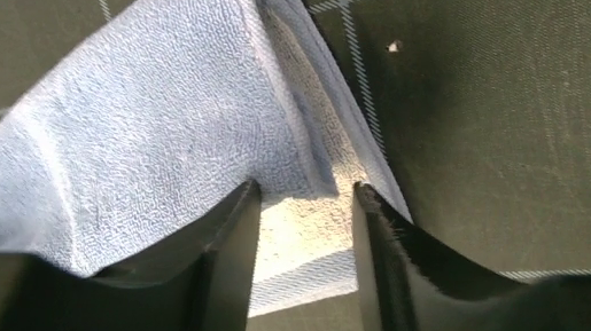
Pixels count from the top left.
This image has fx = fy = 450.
### Is the towel at (210, 88) on the left or right of the gripper as seen in the photo?
Left.

### How far is the towel at (210, 88) in front of your fingers, counting only the gripper's forward direction?
1.4 inches.

